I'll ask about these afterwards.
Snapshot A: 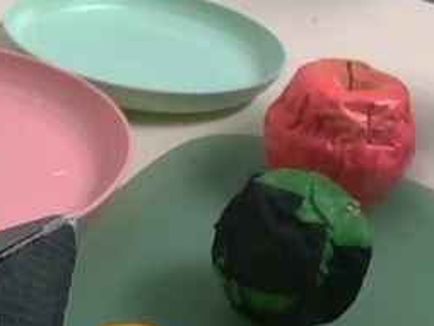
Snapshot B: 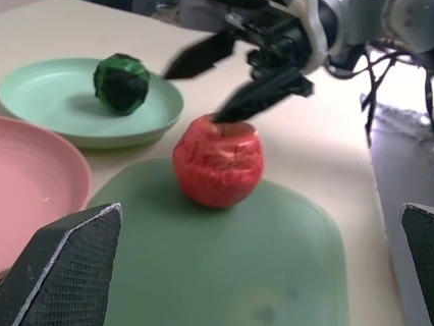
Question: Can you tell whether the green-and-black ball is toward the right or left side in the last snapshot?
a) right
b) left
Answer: b)

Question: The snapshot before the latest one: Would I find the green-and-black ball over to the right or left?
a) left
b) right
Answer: b)

